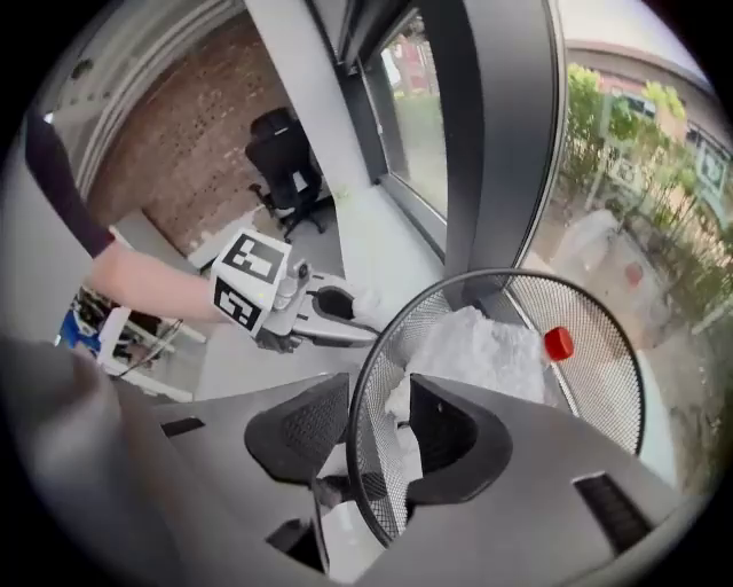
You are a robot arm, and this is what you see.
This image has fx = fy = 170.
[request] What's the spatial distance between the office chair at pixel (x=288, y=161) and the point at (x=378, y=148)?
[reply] 64.2 cm
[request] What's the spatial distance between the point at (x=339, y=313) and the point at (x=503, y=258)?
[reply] 28.2 cm
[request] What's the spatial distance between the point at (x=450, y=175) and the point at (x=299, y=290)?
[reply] 24.2 cm
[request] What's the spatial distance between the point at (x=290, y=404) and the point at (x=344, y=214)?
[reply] 80.2 cm
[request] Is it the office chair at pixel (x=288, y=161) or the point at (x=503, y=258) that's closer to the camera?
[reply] The point at (x=503, y=258)
